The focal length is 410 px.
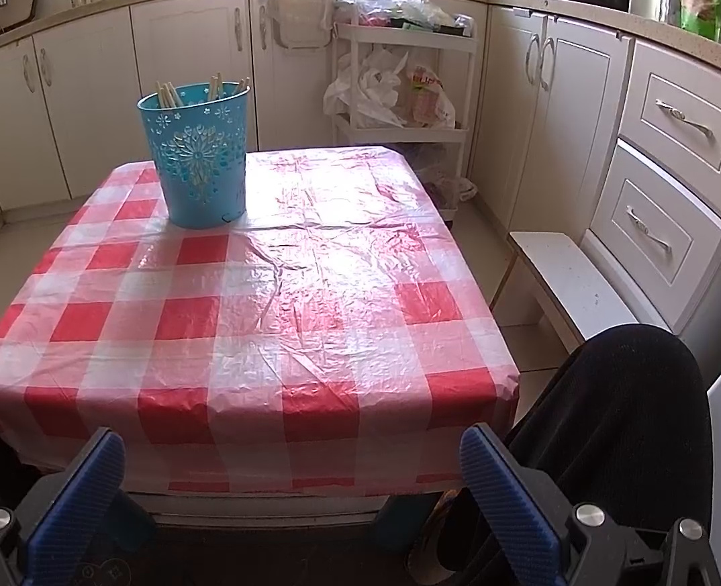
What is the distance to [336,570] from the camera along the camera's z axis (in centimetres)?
54.8

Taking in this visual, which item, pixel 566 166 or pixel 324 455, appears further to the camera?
pixel 566 166

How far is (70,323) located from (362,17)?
96.7 cm

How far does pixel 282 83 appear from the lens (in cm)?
117.2

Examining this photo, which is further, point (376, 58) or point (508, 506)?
point (376, 58)

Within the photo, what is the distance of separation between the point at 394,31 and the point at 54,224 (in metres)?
1.362

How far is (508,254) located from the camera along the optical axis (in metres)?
1.230

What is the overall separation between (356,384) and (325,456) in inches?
2.62

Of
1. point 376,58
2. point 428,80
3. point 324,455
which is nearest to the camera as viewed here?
point 324,455

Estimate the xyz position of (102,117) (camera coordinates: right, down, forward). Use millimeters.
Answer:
(-843, -618, 1109)

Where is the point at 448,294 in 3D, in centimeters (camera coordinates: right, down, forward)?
(8.7, 0.1, 40.3)

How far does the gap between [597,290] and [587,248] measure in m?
0.148

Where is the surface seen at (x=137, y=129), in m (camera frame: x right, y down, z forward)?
(-0.726, -0.572, 1.171)

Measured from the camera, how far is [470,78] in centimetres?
106.6

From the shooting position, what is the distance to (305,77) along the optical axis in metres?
1.169

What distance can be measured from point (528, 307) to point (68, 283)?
38.84 inches

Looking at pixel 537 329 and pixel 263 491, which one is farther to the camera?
pixel 537 329

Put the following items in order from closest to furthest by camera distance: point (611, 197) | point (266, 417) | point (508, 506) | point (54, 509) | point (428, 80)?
point (54, 509), point (508, 506), point (266, 417), point (611, 197), point (428, 80)

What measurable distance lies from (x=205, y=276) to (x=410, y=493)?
298mm

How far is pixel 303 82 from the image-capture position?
1.182 meters

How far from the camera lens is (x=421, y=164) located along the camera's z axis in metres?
1.254

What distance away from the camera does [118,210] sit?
0.503 m

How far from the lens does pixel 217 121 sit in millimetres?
398
